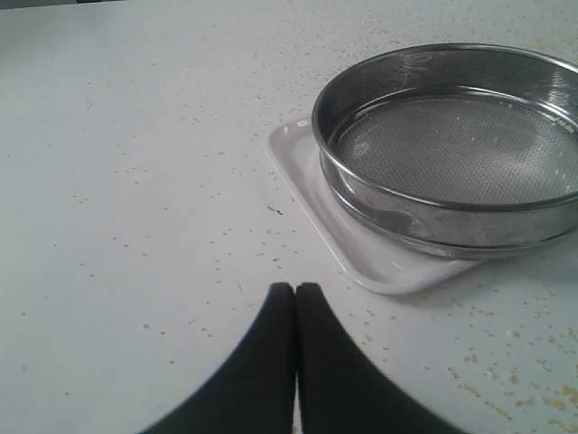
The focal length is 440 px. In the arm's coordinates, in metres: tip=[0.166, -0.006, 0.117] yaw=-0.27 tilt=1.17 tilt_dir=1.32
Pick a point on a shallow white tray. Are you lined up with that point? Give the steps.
Shallow white tray: at (361, 256)
Going straight down, the gripper lands: below the picture
Gap right in the picture ~ 0.042 m
Gap up in the picture ~ 0.121 m
Picture right, in the arm's axes = (cos(yaw), sin(yaw)) = (cos(-0.27), sin(-0.27)) = (0.964, -0.267)
Picture up, in the arm's axes = (-sin(yaw), cos(yaw)) = (0.267, 0.964)
Move = gap right * picture right + gap up * picture up = 0.042 * (0.964, -0.267) + 0.121 * (0.267, 0.964) = (0.073, 0.105) m
Goal = tip + move = (0.166, -0.006) + (0.073, 0.105) = (0.239, 0.099) m
Length of the move = sqrt(0.073**2 + 0.105**2) = 0.128 m
Lined up (within 0.02 m)? 0.128 >= 0.02, so no
